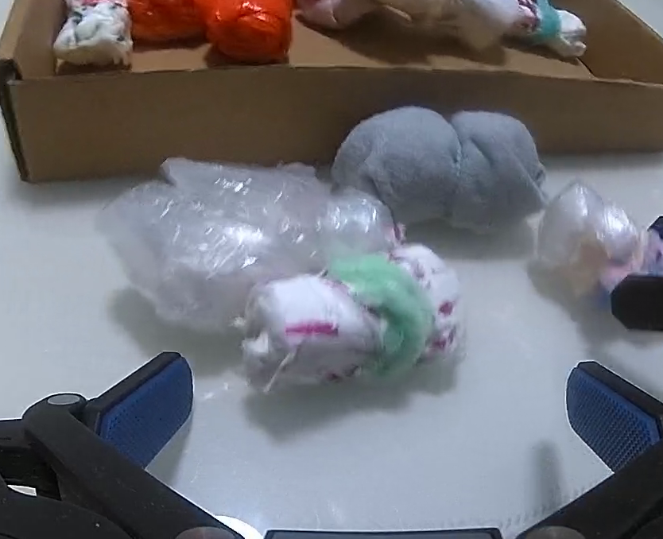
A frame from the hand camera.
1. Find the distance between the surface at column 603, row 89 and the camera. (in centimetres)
The camera is 23.7 centimeters from the surface at column 603, row 89.
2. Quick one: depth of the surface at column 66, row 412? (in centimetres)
The camera is 9.3 centimeters from the surface at column 66, row 412.
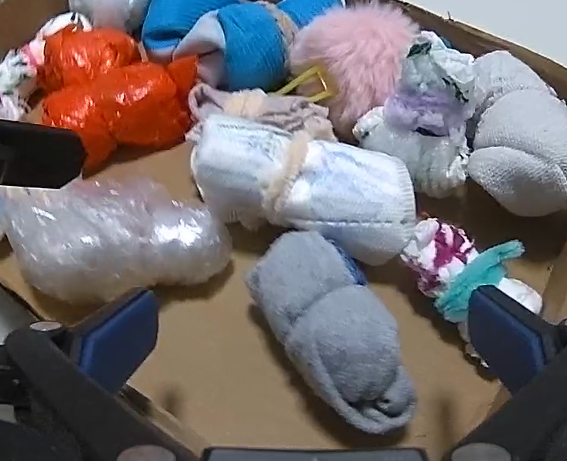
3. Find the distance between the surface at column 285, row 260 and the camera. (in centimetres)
The camera is 18.7 centimeters from the surface at column 285, row 260.
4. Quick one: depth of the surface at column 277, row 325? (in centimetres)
The camera is 18.5 centimeters from the surface at column 277, row 325.
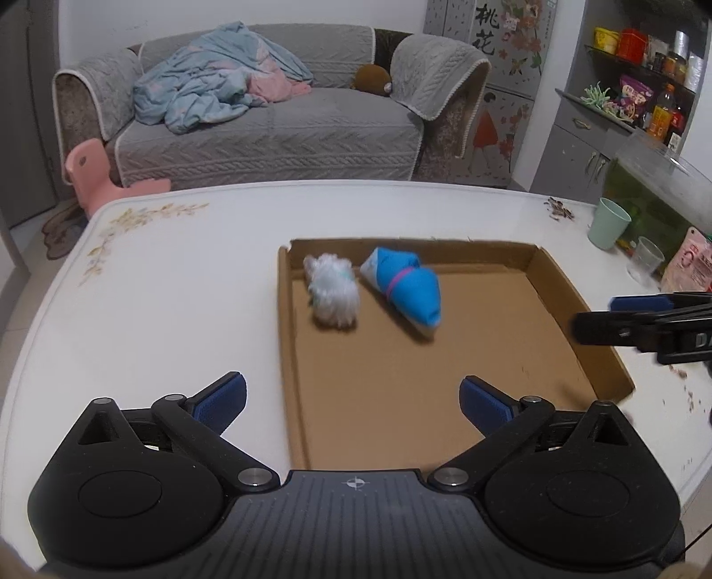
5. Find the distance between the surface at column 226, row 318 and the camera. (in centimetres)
The camera is 31.5 centimeters from the surface at column 226, row 318.
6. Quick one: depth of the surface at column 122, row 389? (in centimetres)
The camera is 24.3 centimeters from the surface at column 122, row 389.
